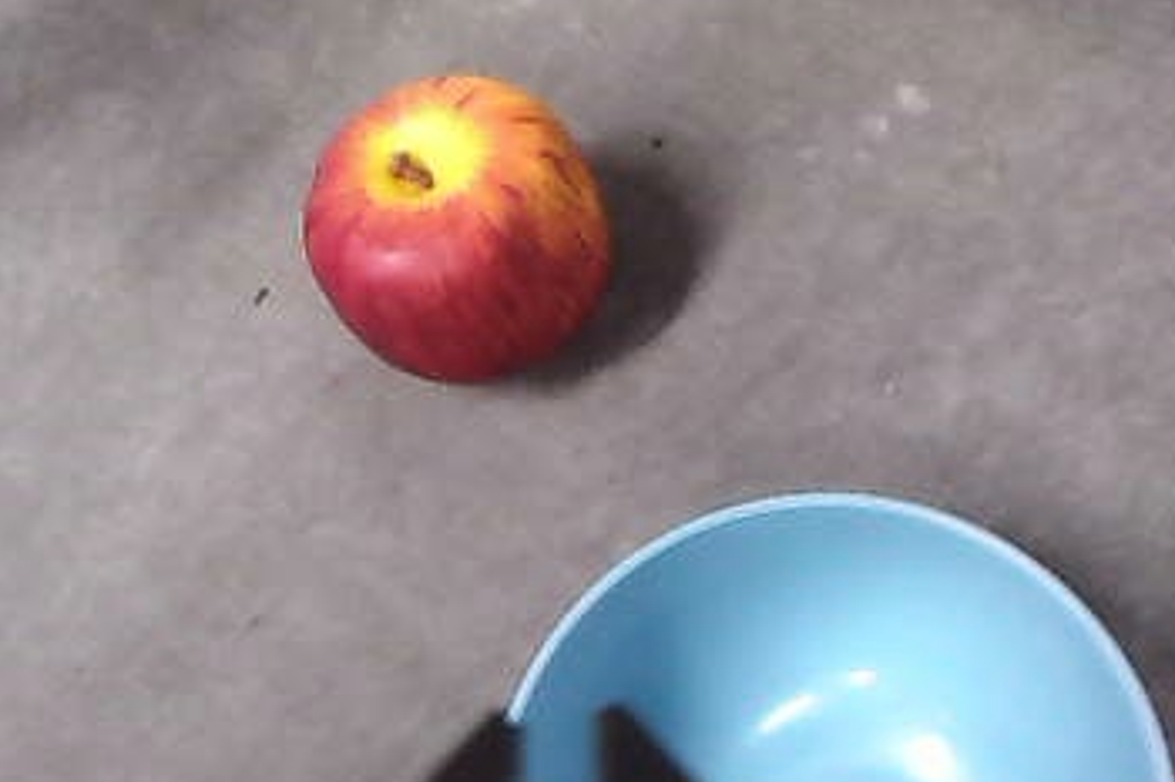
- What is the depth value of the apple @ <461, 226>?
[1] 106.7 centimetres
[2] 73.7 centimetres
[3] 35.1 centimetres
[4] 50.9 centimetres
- 3
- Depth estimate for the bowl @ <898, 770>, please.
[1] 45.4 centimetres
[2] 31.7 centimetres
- 2
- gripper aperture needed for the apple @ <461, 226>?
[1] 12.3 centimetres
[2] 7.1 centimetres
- 2
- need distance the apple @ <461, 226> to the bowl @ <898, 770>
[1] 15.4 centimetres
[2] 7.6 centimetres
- 1
